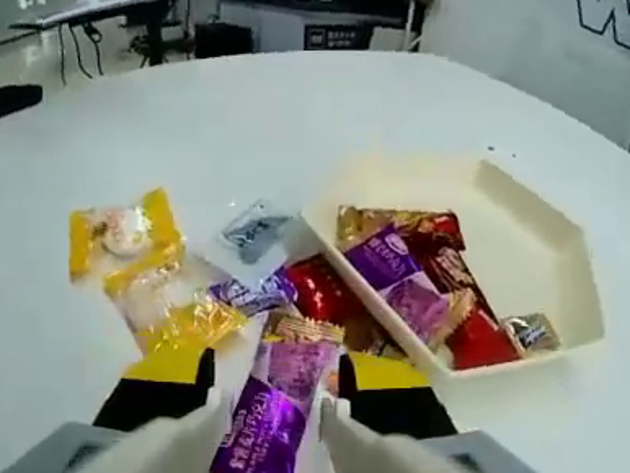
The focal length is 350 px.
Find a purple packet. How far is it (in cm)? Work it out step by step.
Pixel: (275, 292)
Opposite edges: (219, 301), (295, 288)
Size in pixels = √((295 − 219)² + (301 − 288)²) = 77 px
Physical size ≈ 4.0 cm
Depth = focal length × physical size ÷ size in pixels = 350 × 4.0 ÷ 77 = 18.2 cm
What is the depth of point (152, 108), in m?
0.395
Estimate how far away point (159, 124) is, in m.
0.355
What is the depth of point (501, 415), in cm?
11.6
